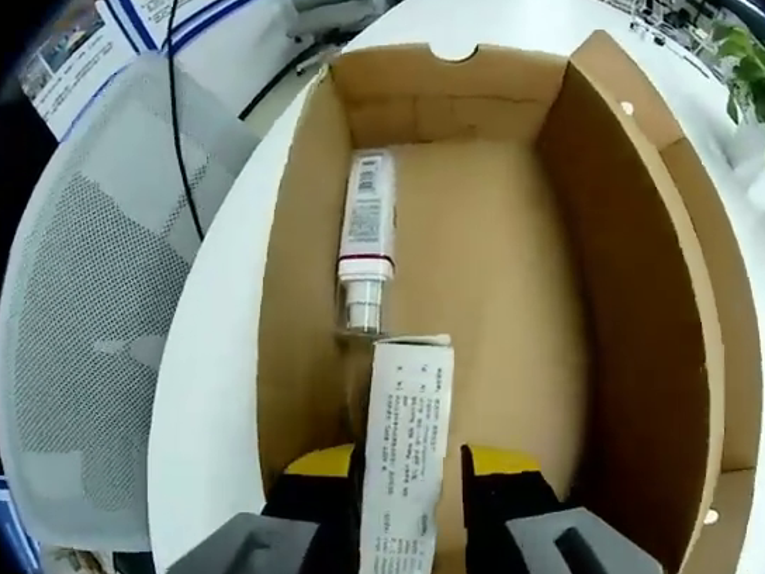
**Horizontal direction for moving the brown cardboard shoe box at (x=554, y=210) to the white tube? (left/right)
a: left
b: right**
a: left

**Is the white tube more than 3 inches wide from edge to edge?
a: Yes
b: No**
b: No

